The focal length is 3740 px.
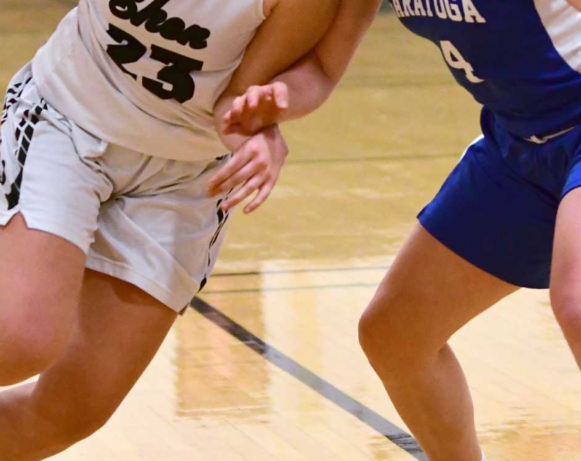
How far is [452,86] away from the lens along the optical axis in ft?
56.5

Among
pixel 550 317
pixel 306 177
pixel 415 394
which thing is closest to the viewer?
pixel 415 394

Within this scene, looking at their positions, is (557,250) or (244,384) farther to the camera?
(244,384)

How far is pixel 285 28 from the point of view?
6069 millimetres

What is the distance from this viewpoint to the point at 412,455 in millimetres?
7389

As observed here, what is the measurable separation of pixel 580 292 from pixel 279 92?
0.78m

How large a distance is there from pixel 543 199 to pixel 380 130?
905 cm

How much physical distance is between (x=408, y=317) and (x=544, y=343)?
9.37 ft

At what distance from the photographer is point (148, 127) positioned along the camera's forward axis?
614cm

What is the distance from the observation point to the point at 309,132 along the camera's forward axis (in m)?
15.0

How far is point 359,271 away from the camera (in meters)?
10.4

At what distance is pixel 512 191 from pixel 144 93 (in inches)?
25.4

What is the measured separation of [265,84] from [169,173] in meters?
0.28

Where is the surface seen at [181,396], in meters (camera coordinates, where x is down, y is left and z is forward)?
(0.36, 0.24, 8.20)

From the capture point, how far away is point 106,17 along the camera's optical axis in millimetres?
6197

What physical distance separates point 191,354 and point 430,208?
8.83 feet

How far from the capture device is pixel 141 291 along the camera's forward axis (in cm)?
609

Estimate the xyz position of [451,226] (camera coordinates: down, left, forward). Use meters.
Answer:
(-0.01, -0.26, 6.08)

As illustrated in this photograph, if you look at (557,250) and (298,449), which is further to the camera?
(298,449)

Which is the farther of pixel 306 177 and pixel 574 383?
pixel 306 177

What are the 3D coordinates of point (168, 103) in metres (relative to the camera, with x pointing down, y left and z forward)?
(-0.21, 0.20, 6.15)

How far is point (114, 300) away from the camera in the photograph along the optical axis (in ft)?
20.0

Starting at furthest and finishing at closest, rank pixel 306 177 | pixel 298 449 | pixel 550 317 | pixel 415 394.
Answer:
pixel 306 177, pixel 550 317, pixel 298 449, pixel 415 394
